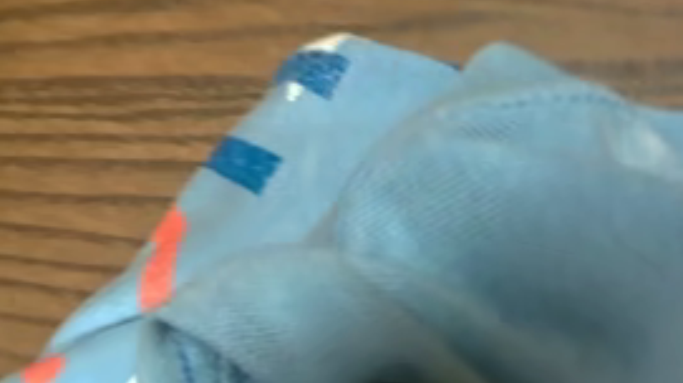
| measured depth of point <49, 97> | 20.4 centimeters |
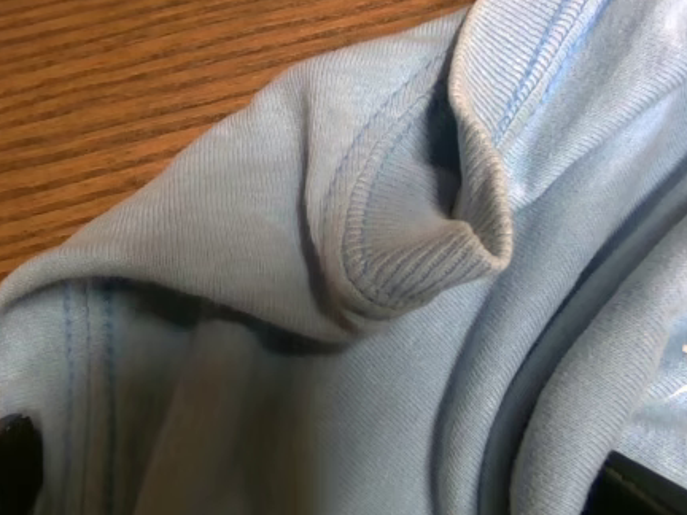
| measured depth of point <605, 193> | 10.6 centimeters |
